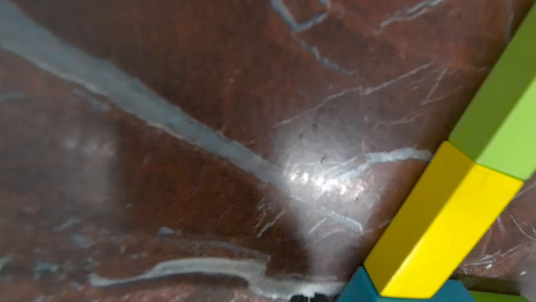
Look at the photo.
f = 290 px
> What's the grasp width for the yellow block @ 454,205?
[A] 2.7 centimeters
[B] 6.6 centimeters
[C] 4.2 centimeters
[A]
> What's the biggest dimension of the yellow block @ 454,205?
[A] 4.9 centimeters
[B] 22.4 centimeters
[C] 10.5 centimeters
[A]
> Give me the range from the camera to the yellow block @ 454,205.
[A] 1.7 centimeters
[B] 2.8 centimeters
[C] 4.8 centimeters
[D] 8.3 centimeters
[D]
